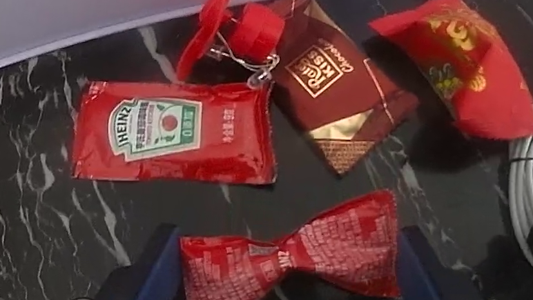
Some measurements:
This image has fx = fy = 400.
Which way in the image would the red snack packet at <134, 131> need to slide to cover the candy at <463, 56>, right or left?

Right

Sweeping your eyes across this photo in one direction, from which side, right or left, should you start so that the candy at <463, 56> is seen before the red snack packet at <134, 131>?

Right

